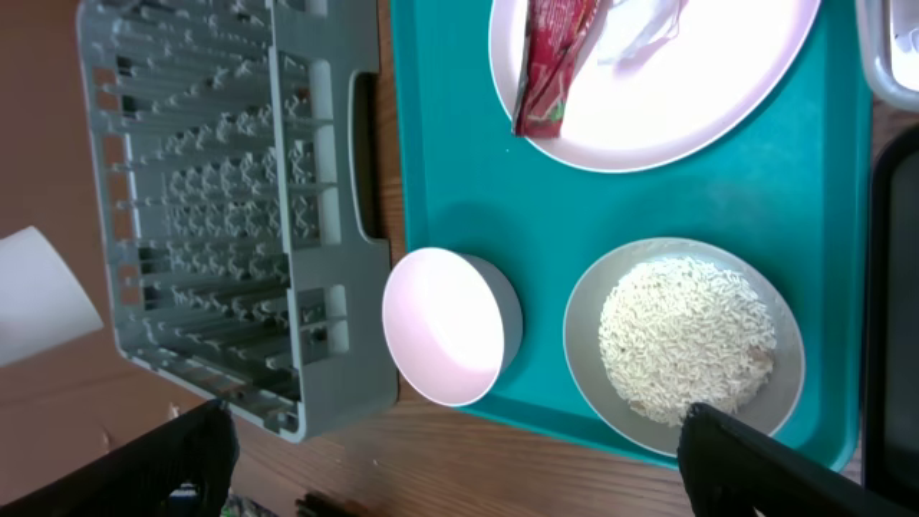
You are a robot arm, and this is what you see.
Question: From the viewpoint of someone looking back toward the camera, is the round plate at 655,105 on their left or right? Answer in JSON.
Answer: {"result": "left"}

Question: Which vertical edge of the frame is not the closest one to the round plate at 655,105, left or right? Answer in JSON.
Answer: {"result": "left"}

